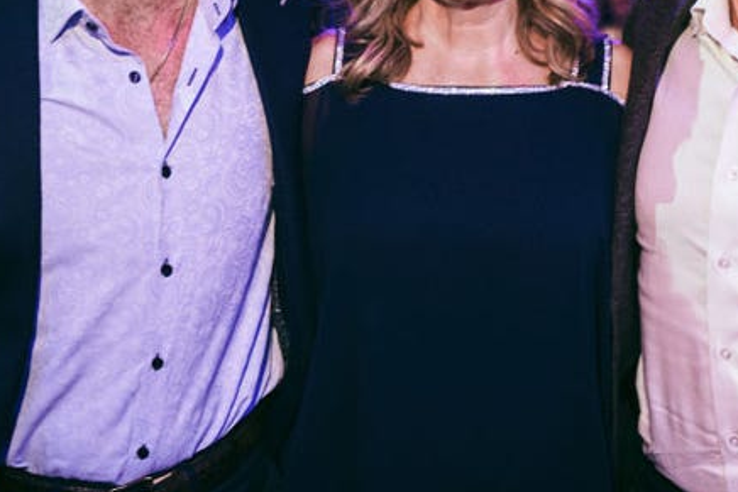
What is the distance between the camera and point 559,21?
198 centimetres

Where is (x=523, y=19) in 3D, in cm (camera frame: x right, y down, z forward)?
(26, -38, 202)

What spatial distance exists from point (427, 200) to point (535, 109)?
0.24 m

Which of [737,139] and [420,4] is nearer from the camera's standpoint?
[737,139]

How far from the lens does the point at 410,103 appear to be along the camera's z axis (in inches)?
76.5

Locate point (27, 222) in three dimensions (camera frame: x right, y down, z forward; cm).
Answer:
(-47, -4, 176)

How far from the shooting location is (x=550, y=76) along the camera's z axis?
196 cm

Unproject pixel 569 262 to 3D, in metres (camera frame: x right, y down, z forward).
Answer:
(0.30, 0.02, 1.81)

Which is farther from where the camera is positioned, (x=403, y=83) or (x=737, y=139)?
(x=403, y=83)

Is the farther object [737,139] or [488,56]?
[488,56]

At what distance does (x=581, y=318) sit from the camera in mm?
1821

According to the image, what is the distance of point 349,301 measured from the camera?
6.19ft

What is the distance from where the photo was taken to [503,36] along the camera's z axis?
2.02 meters

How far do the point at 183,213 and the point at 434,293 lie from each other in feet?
1.26

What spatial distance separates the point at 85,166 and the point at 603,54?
836mm

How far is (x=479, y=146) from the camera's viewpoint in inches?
74.2

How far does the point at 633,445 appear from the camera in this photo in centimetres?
192

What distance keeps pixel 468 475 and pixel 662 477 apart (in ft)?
0.95

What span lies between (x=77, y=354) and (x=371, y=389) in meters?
0.43

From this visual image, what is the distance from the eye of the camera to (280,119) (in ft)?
6.34

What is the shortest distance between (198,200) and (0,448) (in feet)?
1.47
